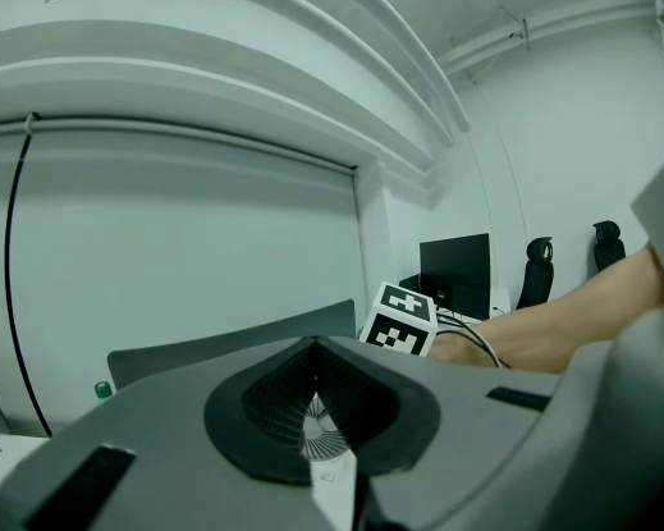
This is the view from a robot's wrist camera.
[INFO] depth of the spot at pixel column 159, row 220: 52 centimetres
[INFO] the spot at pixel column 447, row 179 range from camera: 167 centimetres
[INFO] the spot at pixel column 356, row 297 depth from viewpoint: 121 centimetres
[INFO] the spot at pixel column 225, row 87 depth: 47 centimetres
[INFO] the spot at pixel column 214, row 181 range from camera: 65 centimetres
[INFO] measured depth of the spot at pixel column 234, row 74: 51 centimetres
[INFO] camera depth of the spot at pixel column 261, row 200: 80 centimetres
